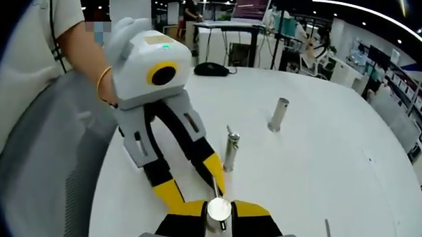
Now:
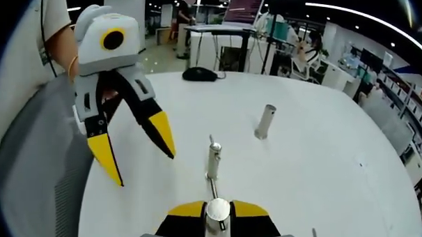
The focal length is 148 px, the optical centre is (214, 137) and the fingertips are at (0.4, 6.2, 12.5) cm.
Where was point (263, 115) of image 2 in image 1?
[276, 109]
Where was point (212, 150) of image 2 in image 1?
[230, 140]
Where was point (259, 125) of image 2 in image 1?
[272, 118]
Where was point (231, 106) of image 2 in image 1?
[244, 100]
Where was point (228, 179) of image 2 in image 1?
[242, 170]
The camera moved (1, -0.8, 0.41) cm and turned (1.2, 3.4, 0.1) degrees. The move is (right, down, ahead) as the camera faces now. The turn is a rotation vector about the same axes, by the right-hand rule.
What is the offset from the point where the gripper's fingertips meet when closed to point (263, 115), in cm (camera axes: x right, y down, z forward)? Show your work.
Same point in image 1: (276, 109)
Lens distortion: small
Without the rotation = (276, 109) rotated by (-1.2, -3.4, -0.1) degrees = (266, 113)
Shift in x = 266 - 263 = 3 px, too small to triangulate
Depth by eye ~ 24.5 cm
Right of the camera ~ 8.4 cm
Down from the camera ~ -3.7 cm
From the fingertips = (right, down, depth) - fingertips = (8.4, -3.7, 24.5) - (0.4, 6.2, 12.5) = (8.0, -9.9, 12.0) cm
Would the fingertips close on that exact spot? no
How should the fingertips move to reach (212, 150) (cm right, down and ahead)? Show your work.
Same point in image 1: (230, 140)
Lens distortion: small
Without the rotation = (230, 140) rotated by (-1.2, -3.4, -0.1) degrees = (221, 143)
Shift in x = 221 - 212 = 9 px, too small to triangulate
Depth by eye ~ 15.9 cm
Right of the camera = (x - centre x) * depth / focal length = (212 - 214) * 15.9 / 148 = -0.2 cm
Down from the camera = (y - centre y) * depth / focal length = (150 - 137) * 15.9 / 148 = 1.4 cm
From the fingertips = (right, down, depth) - fingertips = (-0.2, 1.4, 15.9) - (0.4, 6.2, 12.5) = (-0.6, -4.8, 3.4) cm
Would the fingertips close on that exact spot? no
